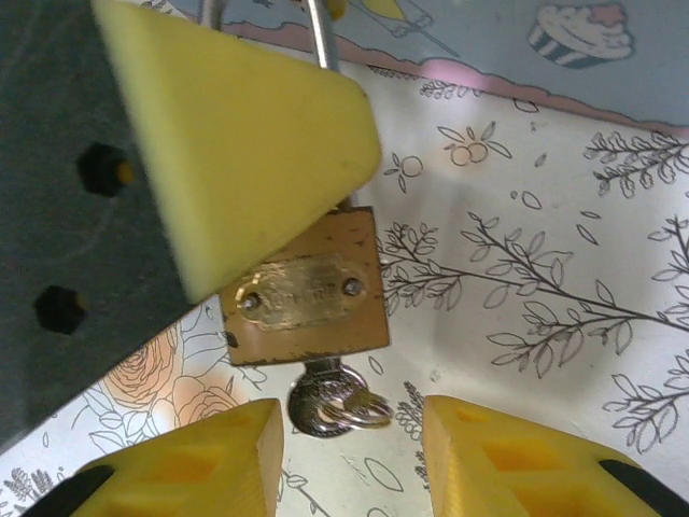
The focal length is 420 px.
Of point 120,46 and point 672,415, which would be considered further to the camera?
point 672,415

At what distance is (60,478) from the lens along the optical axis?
15.0 cm

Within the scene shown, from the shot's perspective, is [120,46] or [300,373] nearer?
[120,46]

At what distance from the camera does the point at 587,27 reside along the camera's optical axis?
0.318 ft

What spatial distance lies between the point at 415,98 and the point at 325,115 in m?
0.060

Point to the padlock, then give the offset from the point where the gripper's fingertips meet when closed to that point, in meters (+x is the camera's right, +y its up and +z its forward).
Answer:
(308, 285), offset (-0.008, 0.031, -0.021)

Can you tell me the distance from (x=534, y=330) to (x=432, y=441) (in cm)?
3.4

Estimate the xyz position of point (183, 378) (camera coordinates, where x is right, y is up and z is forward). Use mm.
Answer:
(-52, -38, 133)

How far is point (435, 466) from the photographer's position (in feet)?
0.276

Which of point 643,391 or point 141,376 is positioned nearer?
point 643,391

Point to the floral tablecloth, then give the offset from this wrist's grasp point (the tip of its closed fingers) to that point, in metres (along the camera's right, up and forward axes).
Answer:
(537, 269), offset (0.042, 0.033, 0.003)

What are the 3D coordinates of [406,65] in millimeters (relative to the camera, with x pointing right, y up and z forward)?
(16, 53, 114)

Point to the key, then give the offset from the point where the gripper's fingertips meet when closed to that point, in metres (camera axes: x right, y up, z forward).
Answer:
[323, 402], offset (-0.006, 0.006, -0.007)

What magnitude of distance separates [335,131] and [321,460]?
0.290 ft

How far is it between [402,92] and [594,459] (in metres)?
0.094

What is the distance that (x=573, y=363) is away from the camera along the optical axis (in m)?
0.091

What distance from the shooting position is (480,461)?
0.211 feet

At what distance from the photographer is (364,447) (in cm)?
10.8

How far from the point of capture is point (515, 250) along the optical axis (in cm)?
9.8

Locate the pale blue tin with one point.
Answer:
(484, 37)

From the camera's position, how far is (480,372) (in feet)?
0.323
